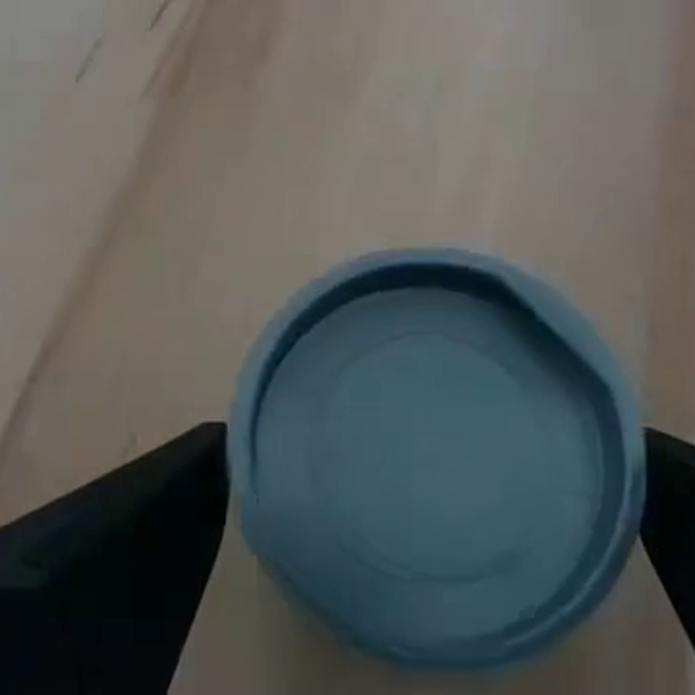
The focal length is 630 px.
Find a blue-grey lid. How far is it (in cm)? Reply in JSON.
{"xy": [439, 466], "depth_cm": 10.3}
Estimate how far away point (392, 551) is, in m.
0.097
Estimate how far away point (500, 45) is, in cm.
17.1
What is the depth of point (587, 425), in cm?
10.6
